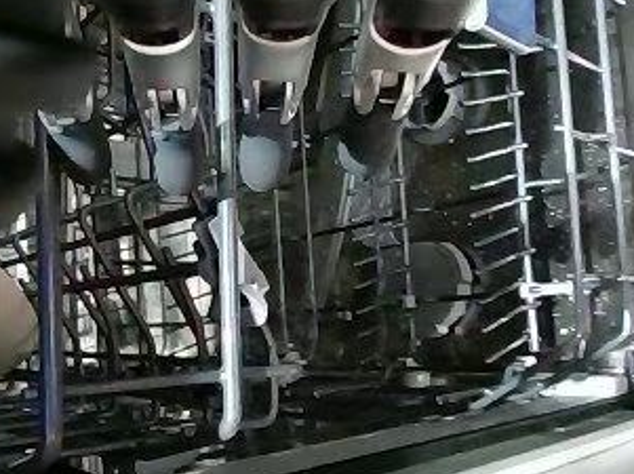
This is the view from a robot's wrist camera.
In camera coordinates, point <434, 11> has a depth of 140 millimetres.
As for point <371, 144> and point <380, 38>, the farther away is point <371, 144>.
Point <199, 142> lies at roughly 192 millimetres from the camera.
The depth of point <279, 121> is 194 millimetres.
The distance from the camera to point <304, 51> is 176 millimetres.
In the real scene, point <371, 144> and point <371, 156> are separated by 4 millimetres, point to point.
The range from the camera to point <371, 156> is 187 millimetres.
